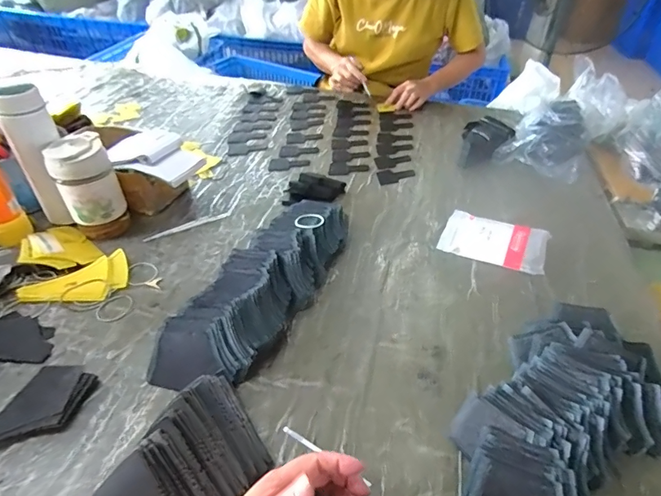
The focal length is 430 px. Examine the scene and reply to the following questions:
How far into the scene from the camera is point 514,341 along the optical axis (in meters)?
0.539

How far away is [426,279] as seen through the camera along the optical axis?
2.217 feet

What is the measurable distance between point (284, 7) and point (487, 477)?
240.2cm

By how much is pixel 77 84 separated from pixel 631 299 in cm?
136.2

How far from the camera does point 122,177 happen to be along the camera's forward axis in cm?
73.9

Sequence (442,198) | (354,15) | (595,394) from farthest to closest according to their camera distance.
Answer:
(354,15) → (442,198) → (595,394)

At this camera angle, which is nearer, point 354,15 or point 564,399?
point 564,399

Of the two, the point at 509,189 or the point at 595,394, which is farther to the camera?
the point at 509,189

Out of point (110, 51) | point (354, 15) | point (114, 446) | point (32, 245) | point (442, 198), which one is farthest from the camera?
point (110, 51)

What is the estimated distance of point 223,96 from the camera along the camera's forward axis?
3.840 ft

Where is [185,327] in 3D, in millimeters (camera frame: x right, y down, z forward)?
(-177, 99, 552)

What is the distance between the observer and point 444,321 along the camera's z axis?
24.07 inches

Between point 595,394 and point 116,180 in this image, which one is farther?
point 116,180

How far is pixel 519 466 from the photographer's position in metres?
0.406

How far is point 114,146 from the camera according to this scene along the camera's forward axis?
828mm

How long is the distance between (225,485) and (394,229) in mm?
479

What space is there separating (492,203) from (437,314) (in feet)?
1.035

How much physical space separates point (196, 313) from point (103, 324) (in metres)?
0.147

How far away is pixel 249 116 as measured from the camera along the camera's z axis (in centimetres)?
109.1

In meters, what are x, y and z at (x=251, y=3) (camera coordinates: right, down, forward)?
(-0.397, -1.261, 2.264)

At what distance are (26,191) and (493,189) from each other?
0.841 metres

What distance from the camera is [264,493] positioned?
34.4cm

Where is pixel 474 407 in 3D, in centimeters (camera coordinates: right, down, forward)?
(15.9, 17.5, 45.7)
